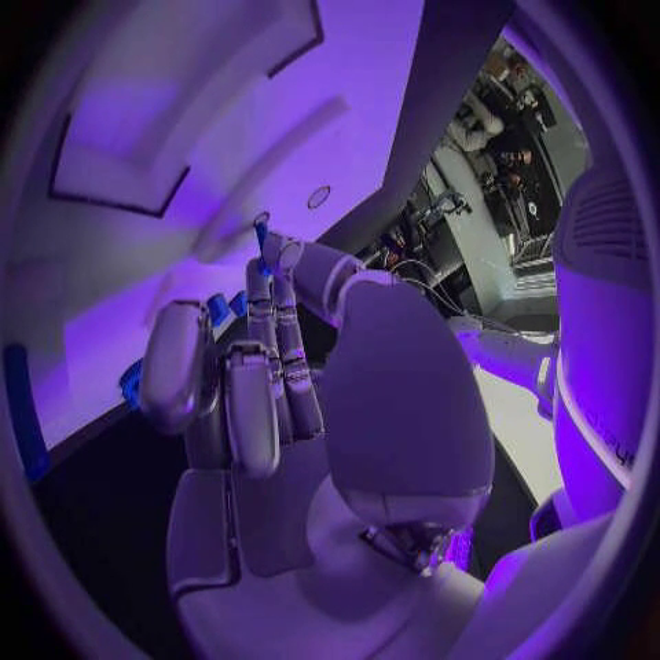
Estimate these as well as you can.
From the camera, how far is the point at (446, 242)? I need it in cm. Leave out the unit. 125.6
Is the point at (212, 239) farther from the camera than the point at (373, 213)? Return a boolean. false
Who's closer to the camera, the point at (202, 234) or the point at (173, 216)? point at (173, 216)
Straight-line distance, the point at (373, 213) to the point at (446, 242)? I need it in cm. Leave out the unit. 134.0
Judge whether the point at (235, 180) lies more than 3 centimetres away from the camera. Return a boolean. true
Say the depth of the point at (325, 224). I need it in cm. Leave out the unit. 21.1
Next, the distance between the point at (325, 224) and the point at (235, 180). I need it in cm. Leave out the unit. 15.1
